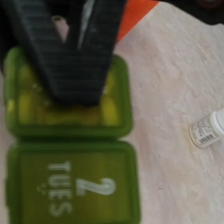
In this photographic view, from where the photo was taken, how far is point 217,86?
0.506 meters

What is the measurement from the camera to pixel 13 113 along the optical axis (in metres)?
0.081

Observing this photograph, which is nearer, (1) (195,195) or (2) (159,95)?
(1) (195,195)

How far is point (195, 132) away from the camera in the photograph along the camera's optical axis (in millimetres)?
374

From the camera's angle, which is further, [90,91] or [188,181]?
[188,181]

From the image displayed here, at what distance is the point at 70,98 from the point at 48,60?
0.012m

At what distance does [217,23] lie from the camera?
0.166 m

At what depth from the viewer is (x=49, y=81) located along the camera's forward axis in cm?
8.1

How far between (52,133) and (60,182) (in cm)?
1.4

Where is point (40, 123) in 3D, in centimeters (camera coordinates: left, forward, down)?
(2.0, 8.3, 0.3)

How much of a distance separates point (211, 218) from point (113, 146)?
11.48 inches

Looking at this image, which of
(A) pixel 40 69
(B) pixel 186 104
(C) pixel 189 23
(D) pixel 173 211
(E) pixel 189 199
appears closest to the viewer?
(A) pixel 40 69

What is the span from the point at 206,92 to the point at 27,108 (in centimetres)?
42.5

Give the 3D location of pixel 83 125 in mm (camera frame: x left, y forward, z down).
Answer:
(8, 87, 4)

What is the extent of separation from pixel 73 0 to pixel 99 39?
0.185ft

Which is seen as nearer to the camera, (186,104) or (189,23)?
(186,104)

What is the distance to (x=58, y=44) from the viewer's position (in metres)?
0.083

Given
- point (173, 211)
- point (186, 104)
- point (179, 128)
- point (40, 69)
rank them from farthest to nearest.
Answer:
point (186, 104)
point (179, 128)
point (173, 211)
point (40, 69)

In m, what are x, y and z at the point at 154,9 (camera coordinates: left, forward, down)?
(-0.072, 0.498, -0.173)

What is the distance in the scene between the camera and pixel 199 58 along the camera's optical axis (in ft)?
1.697

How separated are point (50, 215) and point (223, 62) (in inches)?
22.58

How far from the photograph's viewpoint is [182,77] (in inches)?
17.41

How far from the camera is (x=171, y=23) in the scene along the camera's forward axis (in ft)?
1.688
